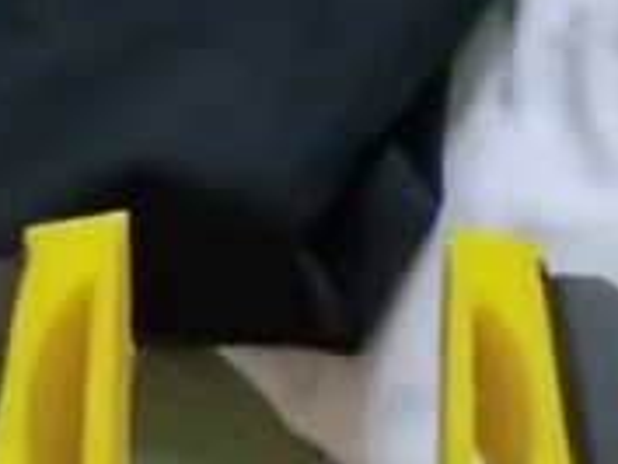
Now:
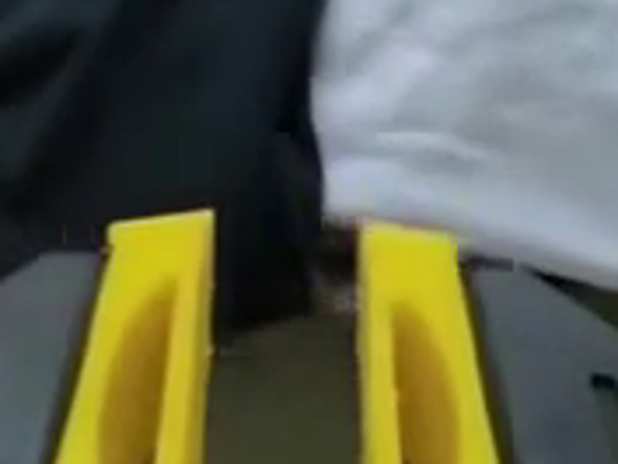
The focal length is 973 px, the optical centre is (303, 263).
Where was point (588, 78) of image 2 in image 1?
out of view
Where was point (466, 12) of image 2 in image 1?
out of view
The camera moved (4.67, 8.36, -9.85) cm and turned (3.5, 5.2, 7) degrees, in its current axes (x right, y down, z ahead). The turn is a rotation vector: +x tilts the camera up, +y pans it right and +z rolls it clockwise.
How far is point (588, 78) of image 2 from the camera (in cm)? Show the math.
Same point in image 1: out of view, so can't triangulate
Depth: about 26.4 cm
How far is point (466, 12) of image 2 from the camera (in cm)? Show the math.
Same point in image 1: out of view, so can't triangulate
Depth: about 27.0 cm
